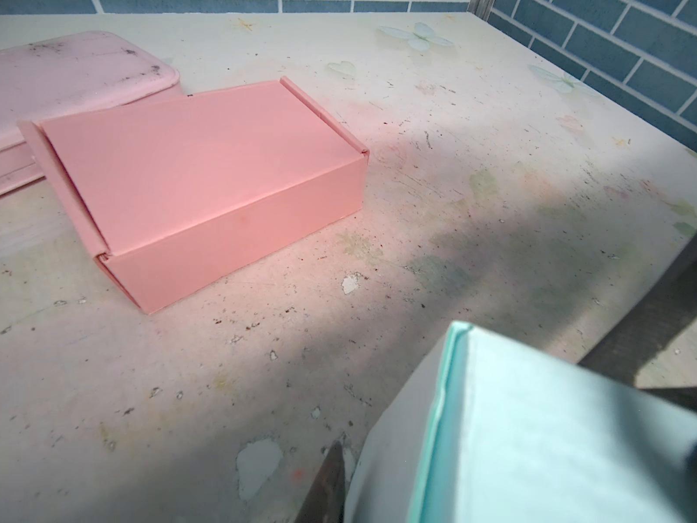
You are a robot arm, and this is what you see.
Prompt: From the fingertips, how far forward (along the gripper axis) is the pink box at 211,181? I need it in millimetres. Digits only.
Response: 101

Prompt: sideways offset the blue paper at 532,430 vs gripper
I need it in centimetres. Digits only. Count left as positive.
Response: -3.3

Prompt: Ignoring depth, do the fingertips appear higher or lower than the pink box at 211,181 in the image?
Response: lower

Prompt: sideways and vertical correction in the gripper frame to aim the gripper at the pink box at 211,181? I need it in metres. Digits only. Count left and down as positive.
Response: [0.083, -0.064]

